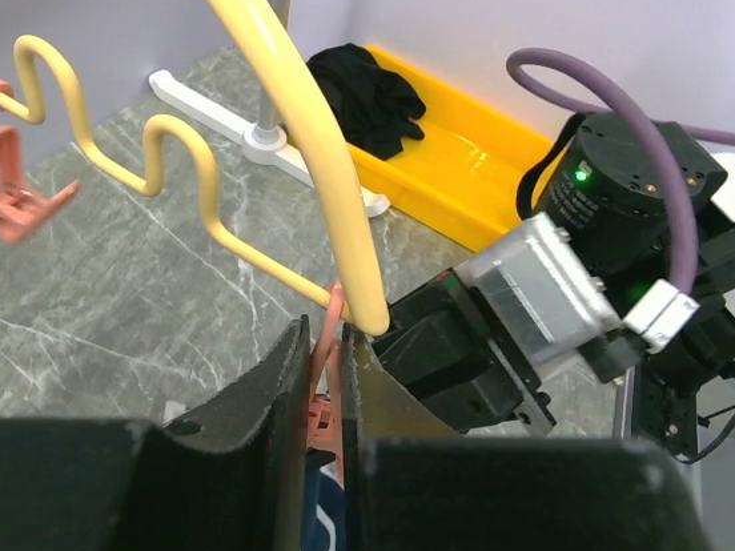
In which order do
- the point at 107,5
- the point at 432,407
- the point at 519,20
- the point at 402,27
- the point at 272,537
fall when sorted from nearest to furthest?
the point at 272,537, the point at 432,407, the point at 107,5, the point at 519,20, the point at 402,27

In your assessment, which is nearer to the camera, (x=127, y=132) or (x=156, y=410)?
(x=156, y=410)

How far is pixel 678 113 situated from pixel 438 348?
26.57 inches

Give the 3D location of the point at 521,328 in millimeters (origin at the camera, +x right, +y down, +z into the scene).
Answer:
(52, 18, 177)

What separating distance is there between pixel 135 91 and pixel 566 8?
1.891 ft

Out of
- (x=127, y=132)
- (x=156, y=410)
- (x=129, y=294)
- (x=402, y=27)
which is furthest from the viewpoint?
(x=402, y=27)

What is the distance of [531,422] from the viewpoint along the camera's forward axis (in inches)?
8.59

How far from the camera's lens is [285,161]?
668 millimetres

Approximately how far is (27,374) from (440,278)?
0.398 m

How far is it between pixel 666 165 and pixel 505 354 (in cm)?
9.3

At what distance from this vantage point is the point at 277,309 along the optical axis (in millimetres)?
545

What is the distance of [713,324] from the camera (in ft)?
1.713

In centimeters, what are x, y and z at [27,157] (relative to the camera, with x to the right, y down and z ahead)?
(-38.0, -13.2, 56.4)

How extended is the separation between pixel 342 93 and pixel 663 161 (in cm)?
56.2

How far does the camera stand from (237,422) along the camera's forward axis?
0.255 ft

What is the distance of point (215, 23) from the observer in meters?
0.781

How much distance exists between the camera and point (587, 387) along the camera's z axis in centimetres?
58.9

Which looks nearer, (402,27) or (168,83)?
(168,83)

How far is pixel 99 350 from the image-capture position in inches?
18.28

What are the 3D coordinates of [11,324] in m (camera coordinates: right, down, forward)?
(-0.323, 0.044, 0.458)

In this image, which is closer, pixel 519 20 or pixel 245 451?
pixel 245 451

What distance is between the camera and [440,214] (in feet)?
2.153

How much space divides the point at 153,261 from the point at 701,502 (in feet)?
2.005
